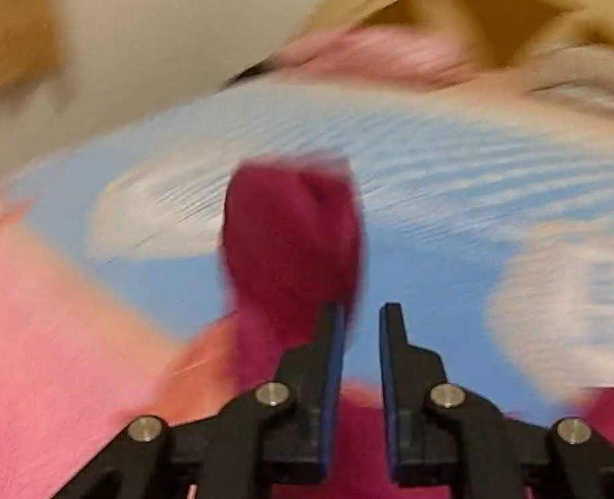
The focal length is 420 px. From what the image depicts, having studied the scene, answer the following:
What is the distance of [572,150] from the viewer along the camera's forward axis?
0.70 meters

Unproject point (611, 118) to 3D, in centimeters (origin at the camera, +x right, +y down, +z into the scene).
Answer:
(87.8, -36.7, 91.8)

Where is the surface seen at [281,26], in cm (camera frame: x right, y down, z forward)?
(-15.5, -110.2, 185.6)

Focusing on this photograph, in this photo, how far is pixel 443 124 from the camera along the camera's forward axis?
807 millimetres

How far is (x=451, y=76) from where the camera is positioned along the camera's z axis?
44.00 inches

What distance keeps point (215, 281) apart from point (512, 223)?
364mm

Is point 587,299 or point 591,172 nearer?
point 587,299

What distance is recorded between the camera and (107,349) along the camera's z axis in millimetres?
329

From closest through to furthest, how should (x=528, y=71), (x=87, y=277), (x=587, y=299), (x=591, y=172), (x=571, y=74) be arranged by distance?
(x=587, y=299)
(x=87, y=277)
(x=591, y=172)
(x=571, y=74)
(x=528, y=71)

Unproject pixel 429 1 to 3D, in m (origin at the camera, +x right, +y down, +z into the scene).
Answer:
(0.477, -1.005, 1.411)

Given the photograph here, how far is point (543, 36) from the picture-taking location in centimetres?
122.9

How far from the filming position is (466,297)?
373 mm

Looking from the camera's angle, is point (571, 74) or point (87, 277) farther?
point (571, 74)

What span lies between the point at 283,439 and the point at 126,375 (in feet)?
0.93

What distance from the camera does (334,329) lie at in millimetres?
106

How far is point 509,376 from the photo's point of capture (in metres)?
0.29

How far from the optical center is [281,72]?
4.315 feet

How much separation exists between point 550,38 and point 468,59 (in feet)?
1.27

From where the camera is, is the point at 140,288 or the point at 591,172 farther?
the point at 591,172

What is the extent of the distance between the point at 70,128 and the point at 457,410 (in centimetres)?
185.2

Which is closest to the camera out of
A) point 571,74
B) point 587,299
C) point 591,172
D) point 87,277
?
point 587,299

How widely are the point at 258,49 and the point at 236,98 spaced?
1.17 meters

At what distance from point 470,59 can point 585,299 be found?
123.3cm
